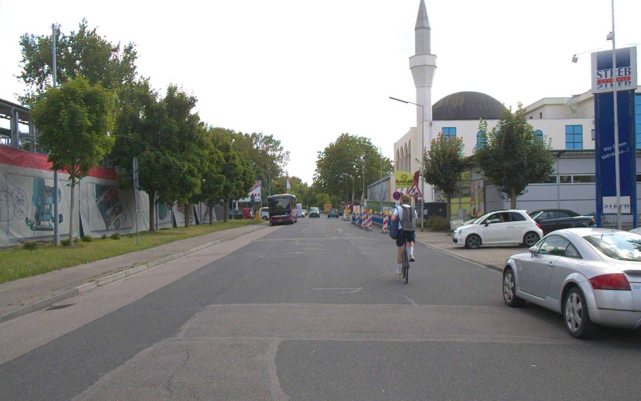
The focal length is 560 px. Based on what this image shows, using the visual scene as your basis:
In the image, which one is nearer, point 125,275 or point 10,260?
point 125,275

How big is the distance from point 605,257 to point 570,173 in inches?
1322

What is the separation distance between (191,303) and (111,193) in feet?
87.5

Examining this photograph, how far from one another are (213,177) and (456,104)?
44022mm

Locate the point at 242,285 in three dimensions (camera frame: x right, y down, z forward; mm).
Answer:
(-1683, 1728, 11991)

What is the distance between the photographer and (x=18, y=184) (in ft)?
78.2

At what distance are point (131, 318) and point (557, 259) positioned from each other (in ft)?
21.1

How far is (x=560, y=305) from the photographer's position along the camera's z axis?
7635mm

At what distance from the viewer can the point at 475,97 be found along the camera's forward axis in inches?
3067

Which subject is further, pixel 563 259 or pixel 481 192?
pixel 481 192

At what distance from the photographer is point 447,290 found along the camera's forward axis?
437 inches

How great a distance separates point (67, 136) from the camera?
22485mm

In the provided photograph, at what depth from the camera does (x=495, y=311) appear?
863 cm

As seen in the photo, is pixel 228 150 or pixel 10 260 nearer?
pixel 10 260

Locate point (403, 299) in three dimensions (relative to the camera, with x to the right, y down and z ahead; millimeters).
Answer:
(1476, 1693, 9952)

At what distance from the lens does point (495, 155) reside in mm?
29982

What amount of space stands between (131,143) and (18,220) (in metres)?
10.5

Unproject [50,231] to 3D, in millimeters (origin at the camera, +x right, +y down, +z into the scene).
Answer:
(-12700, 1370, 26371)

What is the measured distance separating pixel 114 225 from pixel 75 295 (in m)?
22.5

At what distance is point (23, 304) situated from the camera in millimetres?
10818

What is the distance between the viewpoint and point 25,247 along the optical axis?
927 inches

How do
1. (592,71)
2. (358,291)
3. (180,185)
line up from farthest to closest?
(180,185) > (592,71) > (358,291)

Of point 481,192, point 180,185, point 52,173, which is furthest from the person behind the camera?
point 481,192
